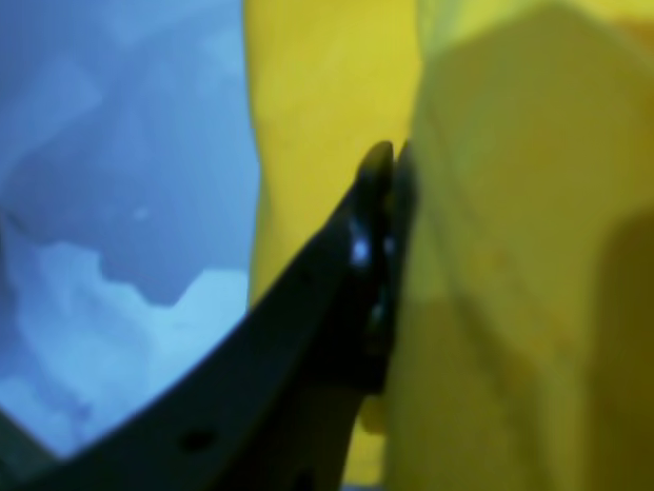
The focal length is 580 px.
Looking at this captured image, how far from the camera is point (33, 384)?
1.051 ft

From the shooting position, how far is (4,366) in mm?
330

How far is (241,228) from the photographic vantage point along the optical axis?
0.737 feet

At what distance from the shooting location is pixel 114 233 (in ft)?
0.86

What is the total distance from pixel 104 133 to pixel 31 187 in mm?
56

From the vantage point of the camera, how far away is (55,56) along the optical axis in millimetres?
260

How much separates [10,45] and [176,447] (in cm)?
26.3

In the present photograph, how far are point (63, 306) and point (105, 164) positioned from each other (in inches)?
3.00

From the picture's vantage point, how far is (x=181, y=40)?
22.2cm

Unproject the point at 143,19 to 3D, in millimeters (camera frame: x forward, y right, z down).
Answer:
(230, -66, -84)

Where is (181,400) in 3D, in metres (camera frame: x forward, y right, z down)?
(0.068, -0.015, 0.017)

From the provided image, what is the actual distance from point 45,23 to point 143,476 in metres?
0.25

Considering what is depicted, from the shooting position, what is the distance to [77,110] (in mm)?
259

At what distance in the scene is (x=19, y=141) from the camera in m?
0.28

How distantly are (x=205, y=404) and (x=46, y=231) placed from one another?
24.6 centimetres

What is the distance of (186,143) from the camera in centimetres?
23.0

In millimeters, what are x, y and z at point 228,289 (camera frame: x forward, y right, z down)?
(235, -36, 17)
